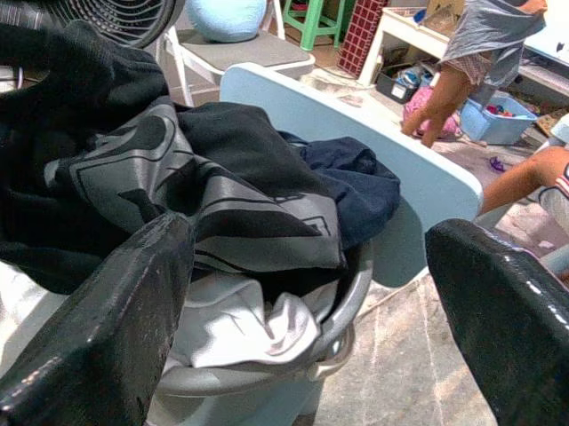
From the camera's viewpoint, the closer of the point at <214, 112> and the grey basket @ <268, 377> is the grey basket @ <268, 377>.
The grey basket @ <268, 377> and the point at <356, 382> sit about twenty-eight inches from each other.
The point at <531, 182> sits forty inches from the camera.
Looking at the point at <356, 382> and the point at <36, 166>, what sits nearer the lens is the point at <36, 166>.
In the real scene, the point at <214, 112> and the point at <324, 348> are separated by nine inches, point to point.
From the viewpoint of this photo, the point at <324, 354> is eleven inches away.
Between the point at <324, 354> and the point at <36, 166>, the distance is ten inches.
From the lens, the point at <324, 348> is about eleven inches away.
